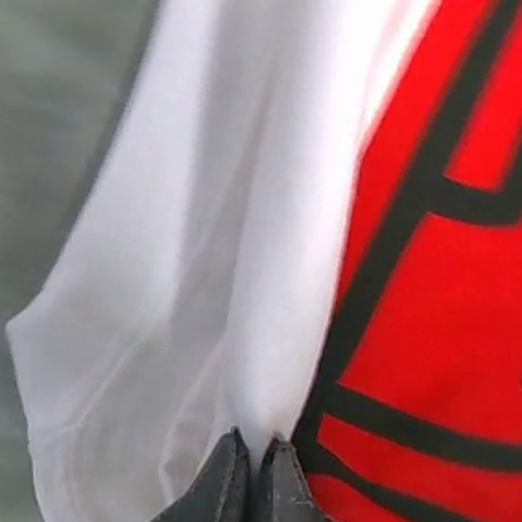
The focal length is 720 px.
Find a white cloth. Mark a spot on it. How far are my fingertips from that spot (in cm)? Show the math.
Where the fingertips would meet: at (261, 455), depth ≈ 14.9 cm
White cloth: at (172, 329), depth ≈ 15.6 cm
Forward = object depth - fingertip depth = 15.6 - 14.9 = 0.7 cm
Right of the fingertips ≈ -2.0 cm
Down from the fingertips ≈ -2.6 cm
Distance = √(forward² + right² + down²) = √(0.7² + (-2.0)² + (-2.6)²) = 3.4 cm
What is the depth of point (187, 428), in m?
0.160
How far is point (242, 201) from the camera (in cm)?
15.4
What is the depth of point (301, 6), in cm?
14.5
